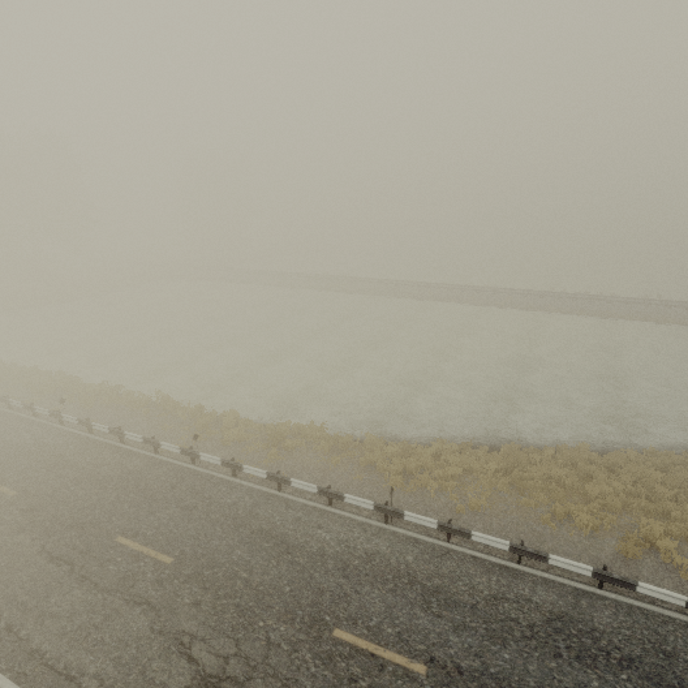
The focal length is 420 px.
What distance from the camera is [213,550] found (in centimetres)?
1258

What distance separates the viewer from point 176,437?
62.4 ft

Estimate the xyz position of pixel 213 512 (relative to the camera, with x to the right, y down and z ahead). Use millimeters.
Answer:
(-4224, 5483, 14096)

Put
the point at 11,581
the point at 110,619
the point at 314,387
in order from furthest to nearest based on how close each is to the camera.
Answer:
the point at 314,387
the point at 11,581
the point at 110,619

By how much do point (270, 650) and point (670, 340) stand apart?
32.2 meters

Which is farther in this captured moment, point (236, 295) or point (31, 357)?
point (236, 295)

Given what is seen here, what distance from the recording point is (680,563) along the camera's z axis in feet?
35.6

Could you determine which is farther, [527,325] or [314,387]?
[527,325]

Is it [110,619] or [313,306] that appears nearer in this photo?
[110,619]

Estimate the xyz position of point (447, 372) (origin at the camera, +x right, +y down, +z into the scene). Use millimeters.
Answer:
(6455, 1703, 25446)

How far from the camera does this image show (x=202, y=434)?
19.1 meters

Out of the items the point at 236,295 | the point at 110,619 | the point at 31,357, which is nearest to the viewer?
the point at 110,619

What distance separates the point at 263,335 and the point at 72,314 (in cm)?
2060

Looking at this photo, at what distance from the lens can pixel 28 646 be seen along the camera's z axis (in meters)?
10.4
